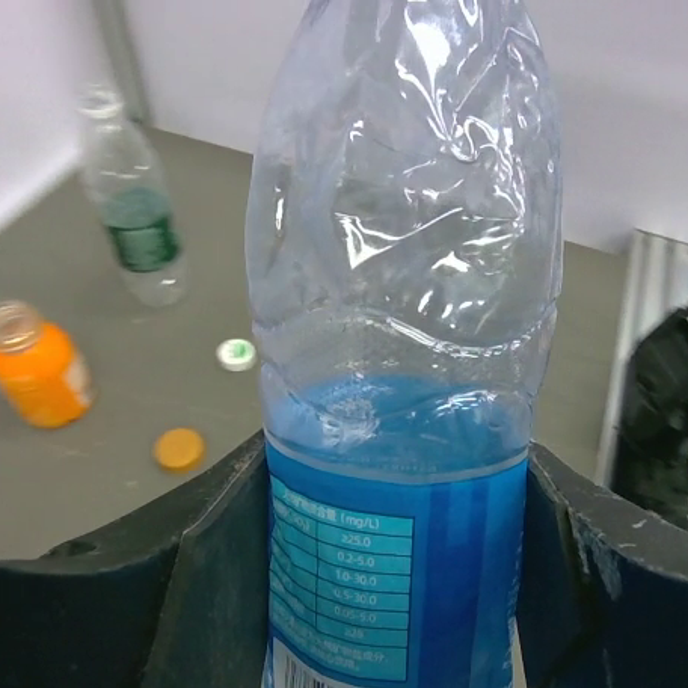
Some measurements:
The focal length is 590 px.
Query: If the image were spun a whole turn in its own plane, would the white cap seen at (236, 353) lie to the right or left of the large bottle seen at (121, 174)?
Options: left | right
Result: right
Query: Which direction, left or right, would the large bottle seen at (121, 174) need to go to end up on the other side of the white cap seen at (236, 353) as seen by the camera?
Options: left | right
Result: right
